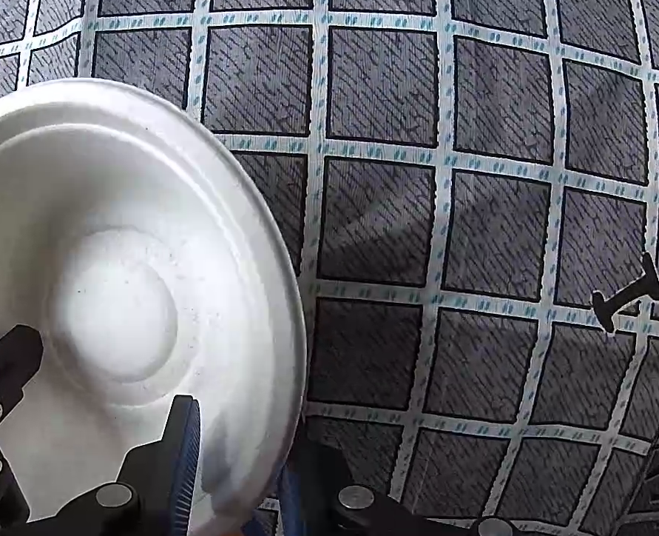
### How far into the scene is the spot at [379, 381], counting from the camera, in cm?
17.3cm

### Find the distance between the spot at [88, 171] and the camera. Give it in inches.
4.7in

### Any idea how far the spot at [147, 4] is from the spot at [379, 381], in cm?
18.0cm

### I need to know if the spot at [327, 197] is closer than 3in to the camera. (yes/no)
no

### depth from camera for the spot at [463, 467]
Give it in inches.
6.9in

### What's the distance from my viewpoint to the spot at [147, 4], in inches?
6.1in

